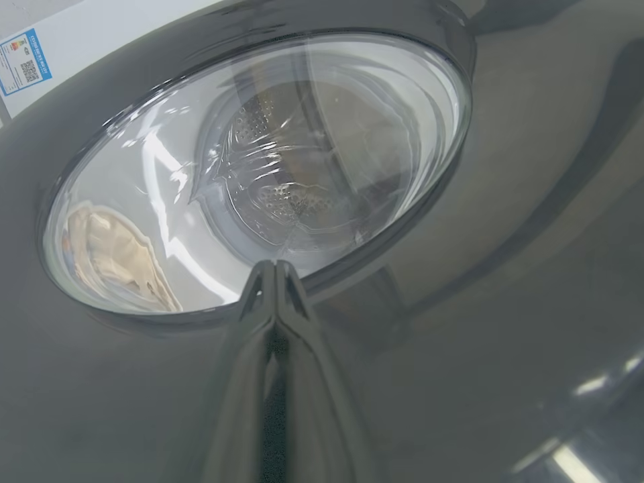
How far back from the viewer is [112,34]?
388 millimetres

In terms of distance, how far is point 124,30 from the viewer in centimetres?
38.6

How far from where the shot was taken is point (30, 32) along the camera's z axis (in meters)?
0.394

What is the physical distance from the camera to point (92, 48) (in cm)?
39.7

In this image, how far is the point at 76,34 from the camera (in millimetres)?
390

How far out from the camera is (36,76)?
0.418 meters
